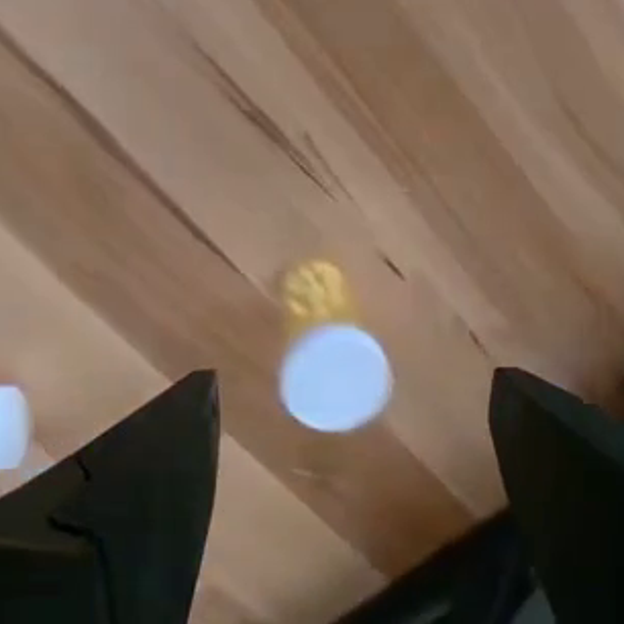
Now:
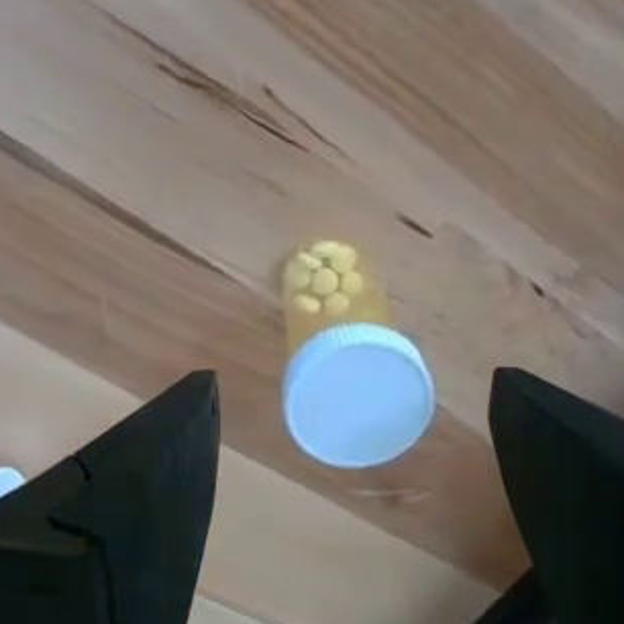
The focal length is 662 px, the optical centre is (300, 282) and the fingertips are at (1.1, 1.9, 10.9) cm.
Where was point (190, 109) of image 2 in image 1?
[245, 137]
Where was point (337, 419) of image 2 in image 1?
[319, 390]
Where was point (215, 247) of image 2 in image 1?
[235, 247]
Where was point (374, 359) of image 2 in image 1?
[355, 353]
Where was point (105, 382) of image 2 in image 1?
[116, 335]
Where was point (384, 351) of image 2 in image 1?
[366, 350]
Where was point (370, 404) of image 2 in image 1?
[343, 385]
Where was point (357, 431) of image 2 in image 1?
[330, 402]
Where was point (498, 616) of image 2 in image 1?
[386, 602]
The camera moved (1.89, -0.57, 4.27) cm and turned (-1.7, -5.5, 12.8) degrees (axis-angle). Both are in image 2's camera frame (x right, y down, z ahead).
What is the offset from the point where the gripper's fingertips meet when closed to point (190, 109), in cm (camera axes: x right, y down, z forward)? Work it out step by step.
Same point in image 1: (245, 137)
Lens distortion: small
Corrected for the turn = (245, 137) rotated by (1.7, 5.5, -12.8) degrees = (275, 126)
Parallax in x = 275 - 190 = 85 px
Pixels from centre = 275 - 300 = -25 px
Depth = (focal length × move right - pixels from centre × move ahead) / parallax = (662 × 1.89 - (-25) × 4.27) / 85 = (1251.18 - (-106.75)) / 85 = 1357.93 / 85 = 16.0 cm
Right of the camera = (x - centre x) × depth / focal length = (190 - 300) × 16.0 / 662 = -2.7 cm
Down from the camera = (y - centre y) × depth / focal length = (109 - 282) × 16.0 / 662 = -4.2 cm
From the fingertips = (right, down, depth) - fingertips = (-2.7, -4.2, 16.0) - (1.1, 1.9, 10.9) = (-3.8, -6.1, 5.1) cm
Between the fingers? no
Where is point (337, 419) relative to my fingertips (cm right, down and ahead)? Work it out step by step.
Same point in image 1: (319, 390)
Lens distortion: small
Corrected for the turn = (319, 390) rotated by (1.7, 5.5, -12.8) degrees = (404, 357)
Parallax in x = 404 - 337 = 67 px
Pixels from centre = 404 - 300 = 104 px
Depth = (focal length × move right - pixels from centre × move ahead) / parallax = (662 × 1.89 - 104 × 4.27) / 67 = (1251.18 - 444.08) / 67 = 807.1 / 67 = 12.0 cm
Right of the camera = (x - centre x) × depth / focal length = (337 - 300) × 12.0 / 662 = 0.7 cm
Down from the camera = (y - centre y) × depth / focal length = (419 - 282) × 12.0 / 662 = 2.5 cm
From the fingertips = (right, down, depth) - fingertips = (0.7, 2.5, 12.0) - (1.1, 1.9, 10.9) = (-0.4, 0.6, 1.1) cm
Between the fingers? maybe
